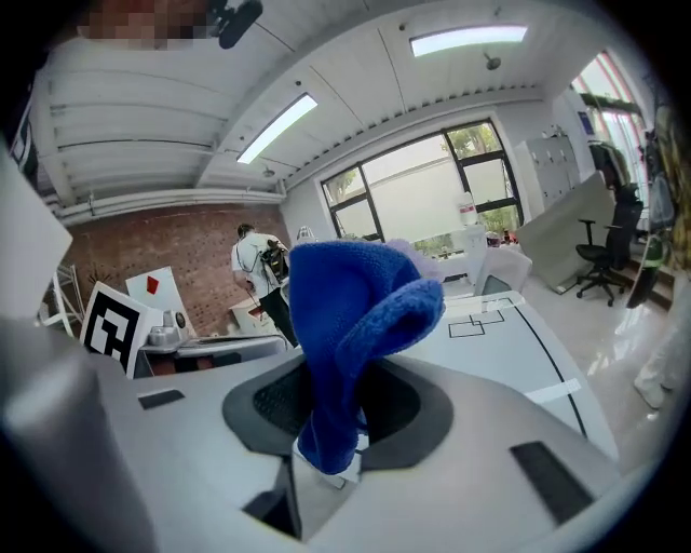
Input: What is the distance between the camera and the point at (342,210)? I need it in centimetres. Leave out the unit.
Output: 336.0
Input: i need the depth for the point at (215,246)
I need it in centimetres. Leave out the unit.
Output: 232.7
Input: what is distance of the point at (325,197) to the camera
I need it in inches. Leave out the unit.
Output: 132.4
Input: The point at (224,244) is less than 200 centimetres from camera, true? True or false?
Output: False
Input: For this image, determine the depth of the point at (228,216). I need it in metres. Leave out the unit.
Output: 2.582
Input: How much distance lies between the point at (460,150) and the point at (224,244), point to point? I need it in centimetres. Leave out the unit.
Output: 440.1
